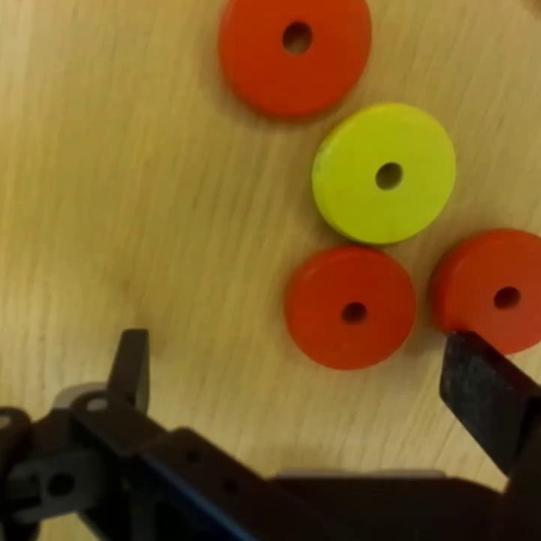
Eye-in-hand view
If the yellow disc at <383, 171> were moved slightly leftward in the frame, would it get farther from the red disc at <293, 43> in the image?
no
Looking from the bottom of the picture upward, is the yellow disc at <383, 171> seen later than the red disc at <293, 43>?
no
